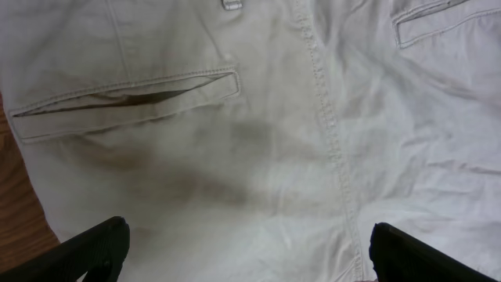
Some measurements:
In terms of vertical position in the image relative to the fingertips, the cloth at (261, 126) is further up.
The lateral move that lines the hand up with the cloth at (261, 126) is 0.4 inches to the right.
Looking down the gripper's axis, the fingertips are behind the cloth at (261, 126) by 5.1 inches.
